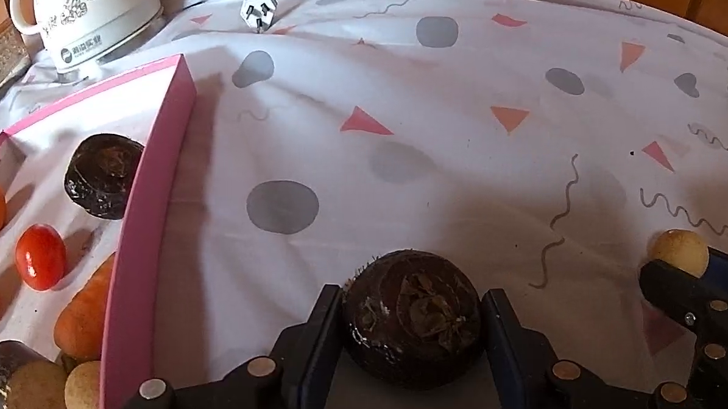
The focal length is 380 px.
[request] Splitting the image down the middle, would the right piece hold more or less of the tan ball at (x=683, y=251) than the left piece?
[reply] More.
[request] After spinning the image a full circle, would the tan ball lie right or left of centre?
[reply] Right.
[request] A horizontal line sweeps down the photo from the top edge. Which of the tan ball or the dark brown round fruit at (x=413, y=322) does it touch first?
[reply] The tan ball.
